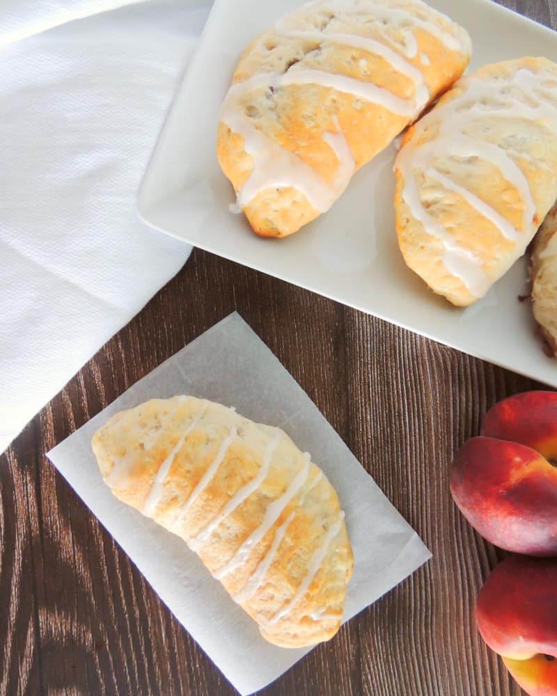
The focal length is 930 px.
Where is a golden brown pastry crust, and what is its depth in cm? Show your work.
Location: (238, 509)
Opposite edges: (131, 409), (342, 605)
Span in the image = √((342 − 131)² + (605 − 409)²) = 288 px
Real span ≈ 11.8 cm
Distance = focal length × real span ÷ span in the image = 930 × 11.8 ÷ 288 = 38.1 cm
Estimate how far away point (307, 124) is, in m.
0.348
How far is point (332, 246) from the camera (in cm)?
37.8
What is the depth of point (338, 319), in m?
0.416
